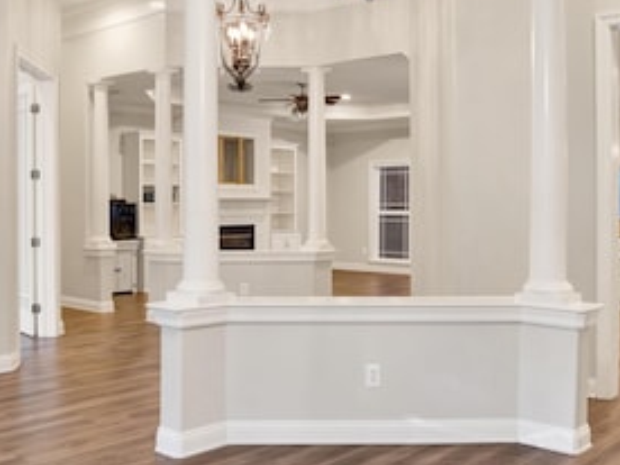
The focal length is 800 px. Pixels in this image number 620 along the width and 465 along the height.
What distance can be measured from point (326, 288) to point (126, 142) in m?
4.47

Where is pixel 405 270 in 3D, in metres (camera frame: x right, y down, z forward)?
(1.68, 0.67, 14.54)

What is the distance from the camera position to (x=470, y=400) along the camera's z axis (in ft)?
13.7

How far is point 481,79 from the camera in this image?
555cm

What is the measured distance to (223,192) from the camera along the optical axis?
38.8 ft

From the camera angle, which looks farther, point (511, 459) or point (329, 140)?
point (329, 140)

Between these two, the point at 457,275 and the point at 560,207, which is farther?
the point at 457,275

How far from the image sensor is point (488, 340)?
417 cm

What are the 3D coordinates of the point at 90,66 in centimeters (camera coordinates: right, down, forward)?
(-246, -187, 870)

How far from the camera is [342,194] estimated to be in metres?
15.1

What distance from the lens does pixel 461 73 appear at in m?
5.62

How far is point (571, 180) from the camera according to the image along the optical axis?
5.25 m

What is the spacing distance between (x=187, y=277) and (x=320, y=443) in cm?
107

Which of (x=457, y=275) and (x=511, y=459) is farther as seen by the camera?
(x=457, y=275)

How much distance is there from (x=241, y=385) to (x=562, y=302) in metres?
1.66

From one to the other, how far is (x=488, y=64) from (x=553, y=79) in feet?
4.79

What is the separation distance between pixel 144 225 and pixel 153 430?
283 inches

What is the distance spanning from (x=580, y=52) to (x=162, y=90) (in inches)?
176

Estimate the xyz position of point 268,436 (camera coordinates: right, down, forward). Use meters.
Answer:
(-0.22, 1.03, 4.05)

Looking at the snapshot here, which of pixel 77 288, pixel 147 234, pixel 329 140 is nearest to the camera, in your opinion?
pixel 77 288

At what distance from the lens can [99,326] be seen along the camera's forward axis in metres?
7.73

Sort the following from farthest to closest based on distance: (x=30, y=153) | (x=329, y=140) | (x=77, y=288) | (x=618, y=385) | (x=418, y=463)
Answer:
(x=329, y=140) > (x=77, y=288) > (x=30, y=153) > (x=618, y=385) > (x=418, y=463)

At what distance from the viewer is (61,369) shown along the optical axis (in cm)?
577
